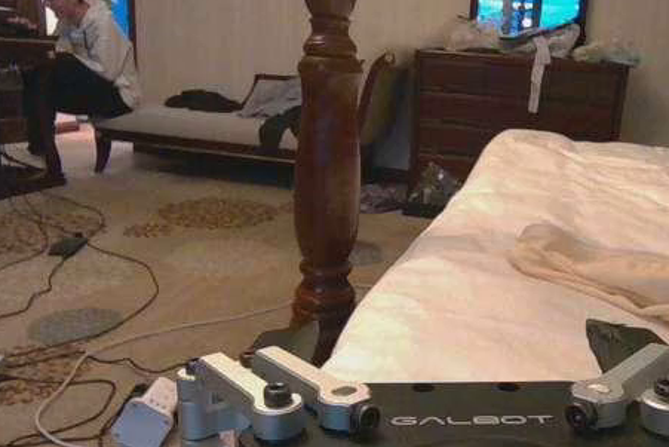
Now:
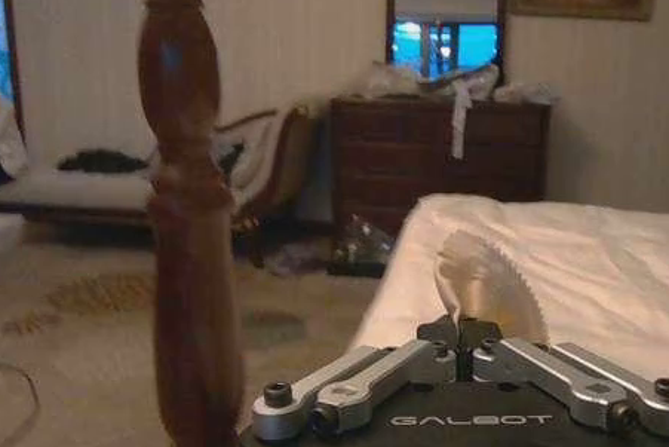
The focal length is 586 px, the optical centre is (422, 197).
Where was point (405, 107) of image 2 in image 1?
[486, 61]
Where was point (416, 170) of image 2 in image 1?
[492, 122]
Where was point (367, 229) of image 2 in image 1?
[441, 175]
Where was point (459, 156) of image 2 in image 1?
[534, 111]
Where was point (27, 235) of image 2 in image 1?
[138, 162]
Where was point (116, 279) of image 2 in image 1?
[215, 203]
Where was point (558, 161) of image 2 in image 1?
[633, 124]
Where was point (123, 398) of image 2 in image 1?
[227, 291]
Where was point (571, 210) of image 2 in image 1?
[640, 148]
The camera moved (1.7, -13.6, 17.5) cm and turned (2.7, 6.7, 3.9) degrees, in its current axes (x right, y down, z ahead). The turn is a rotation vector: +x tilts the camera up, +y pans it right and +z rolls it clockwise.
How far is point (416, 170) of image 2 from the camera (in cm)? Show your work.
Match in image 1: (492, 122)
Lens distortion: small
Without the rotation = (492, 122) rotated by (-2.7, -6.7, -3.9) degrees = (419, 148)
Parallax in y = 148 - 170 = -22 px
Pixels from centre = 148 - 197 = -49 px
Depth = (focal length * move down - pixels from centre * move ahead) / parallax = (586 * (-13.6) - (-49) * 17.5) / (-22) = (-7969.6 - (-857.5)) / (-22) = -7112.1 / (-22) = 323.3 cm
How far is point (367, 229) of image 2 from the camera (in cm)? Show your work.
Match in image 1: (441, 175)
Lens distortion: small
Without the rotation = (441, 175) rotated by (-2.7, -6.7, -3.9) degrees = (372, 204)
Parallax in y = 204 - 229 = -25 px
Pixels from centre = 204 - 197 = 7 px
Depth = (focal length * move down - pixels from centre * move ahead) / parallax = (586 * (-13.6) - 7 * 17.5) / (-25) = (-7969.6 - 122.5) / (-25) = -8092.1 / (-25) = 323.7 cm
